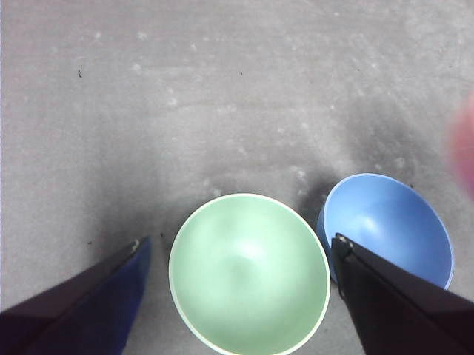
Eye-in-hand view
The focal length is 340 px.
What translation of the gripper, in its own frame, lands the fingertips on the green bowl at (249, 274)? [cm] 0.8cm to the right, 15.9cm down, 19.6cm forward.
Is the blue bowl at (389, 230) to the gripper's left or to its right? Right.
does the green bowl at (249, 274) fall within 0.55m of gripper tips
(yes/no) Yes.
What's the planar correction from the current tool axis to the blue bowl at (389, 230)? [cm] 18.2cm to the right, 13.6cm down.
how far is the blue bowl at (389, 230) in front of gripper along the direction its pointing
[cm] Around 25.5cm.
